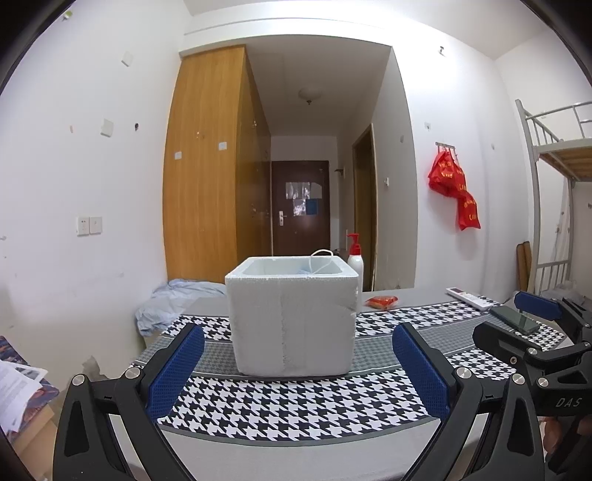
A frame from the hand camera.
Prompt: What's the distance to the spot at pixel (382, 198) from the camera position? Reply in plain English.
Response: Looks like 207.2 cm.

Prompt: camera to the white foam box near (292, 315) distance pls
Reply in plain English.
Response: About 29.7 cm.

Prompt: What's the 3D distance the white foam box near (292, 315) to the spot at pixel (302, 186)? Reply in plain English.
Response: Looks like 389.6 cm.

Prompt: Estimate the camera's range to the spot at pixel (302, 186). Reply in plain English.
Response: The camera is 395.2 cm from the spot at pixel (302, 186).

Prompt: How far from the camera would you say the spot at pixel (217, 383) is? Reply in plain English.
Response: It's about 29.3 cm away.

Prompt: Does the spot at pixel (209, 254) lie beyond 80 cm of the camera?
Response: yes

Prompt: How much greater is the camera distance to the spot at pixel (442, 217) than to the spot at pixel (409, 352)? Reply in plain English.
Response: About 133.7 cm further away.

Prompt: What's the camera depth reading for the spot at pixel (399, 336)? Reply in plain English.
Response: Looks like 10.1 cm.

